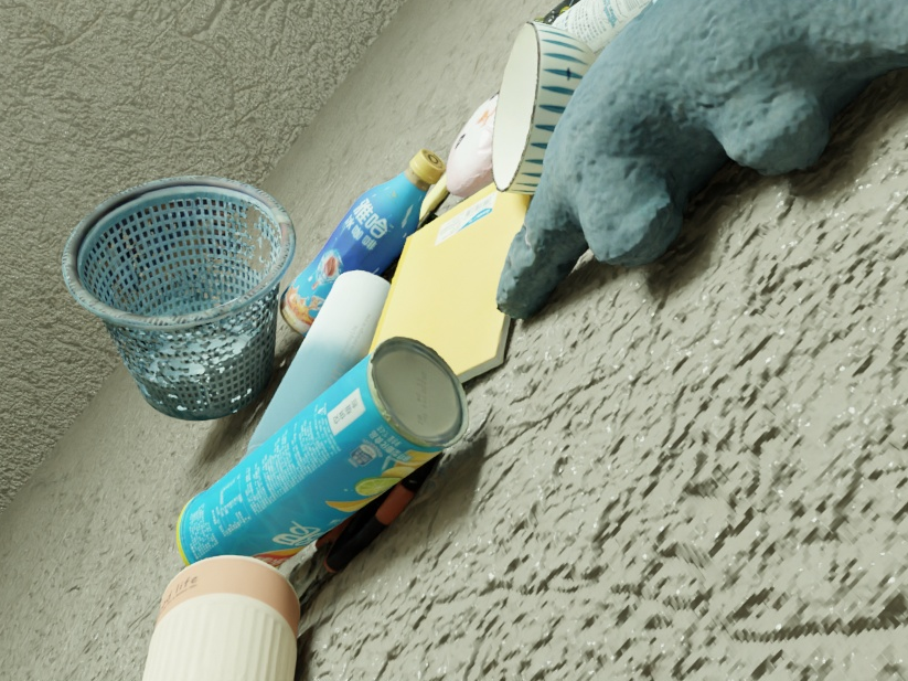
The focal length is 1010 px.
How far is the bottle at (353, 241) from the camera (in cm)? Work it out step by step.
Opposite edges: (436, 153), (295, 332)
Actual size across the line of sight ≈ 21.4 cm
Apparent size = √((436 - 295)² + (332 - 153)²) = 228 px
Depth = focal length · actual size / apparent size = 1010 · 21.4 / 228 = 94.8 cm
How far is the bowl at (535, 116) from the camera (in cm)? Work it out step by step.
Opposite edges: (567, 32), (497, 189)
Actual size across the line of sight ≈ 11.8 cm
Apparent size = √((567 - 497)² + (189 - 32)²) = 172 px
Depth = focal length · actual size / apparent size = 1010 · 11.8 / 172 = 69.3 cm
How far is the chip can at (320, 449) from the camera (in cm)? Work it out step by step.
Opposite edges: (188, 564), (440, 357)
Actual size across the line of sight ≈ 19.6 cm
Apparent size = √((440 - 188)² + (564 - 357)²) = 326 px
Depth = focal length · actual size / apparent size = 1010 · 19.6 / 326 = 60.7 cm
